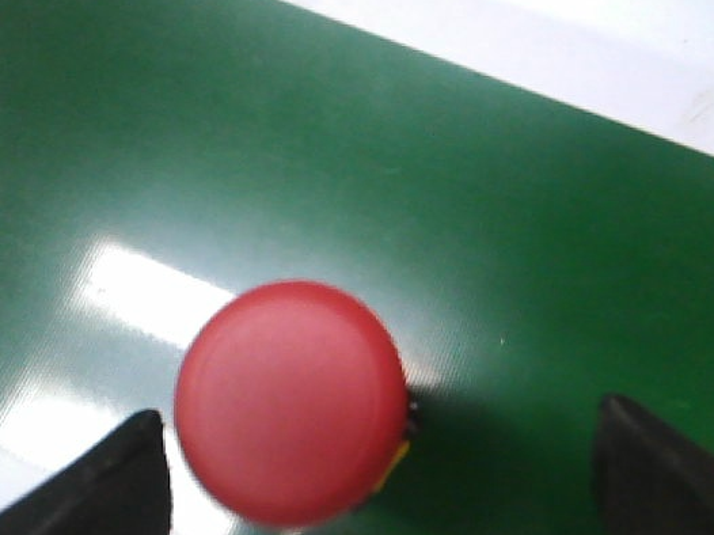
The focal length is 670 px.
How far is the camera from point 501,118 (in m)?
0.19

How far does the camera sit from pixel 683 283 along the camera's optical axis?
0.18 meters

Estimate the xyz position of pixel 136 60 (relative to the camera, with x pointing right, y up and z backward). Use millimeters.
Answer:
(-66, 62, -204)

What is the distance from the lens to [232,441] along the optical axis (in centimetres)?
9.1

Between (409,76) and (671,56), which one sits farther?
(671,56)

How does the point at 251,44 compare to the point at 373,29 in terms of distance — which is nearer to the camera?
the point at 251,44

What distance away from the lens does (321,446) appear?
9.0 centimetres

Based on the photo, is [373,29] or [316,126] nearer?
[316,126]

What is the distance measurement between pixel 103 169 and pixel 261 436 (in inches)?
5.21

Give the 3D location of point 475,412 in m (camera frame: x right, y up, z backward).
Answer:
(0.032, -0.038, -0.177)

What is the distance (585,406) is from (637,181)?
65 millimetres

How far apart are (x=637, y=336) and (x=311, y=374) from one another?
0.390ft

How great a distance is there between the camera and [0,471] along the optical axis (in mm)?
249

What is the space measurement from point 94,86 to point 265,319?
140 millimetres

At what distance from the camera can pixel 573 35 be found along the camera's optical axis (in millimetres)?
276

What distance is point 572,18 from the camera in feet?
0.91

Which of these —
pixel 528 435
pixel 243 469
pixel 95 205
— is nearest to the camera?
pixel 243 469

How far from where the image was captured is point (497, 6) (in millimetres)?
281

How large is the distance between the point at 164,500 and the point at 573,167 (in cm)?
13.9

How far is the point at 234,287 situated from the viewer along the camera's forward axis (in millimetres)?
187

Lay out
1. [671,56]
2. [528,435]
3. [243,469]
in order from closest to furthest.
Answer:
[243,469], [528,435], [671,56]

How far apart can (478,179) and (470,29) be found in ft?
0.38

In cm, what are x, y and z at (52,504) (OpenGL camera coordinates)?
(-3.7, -2.9, -8.4)
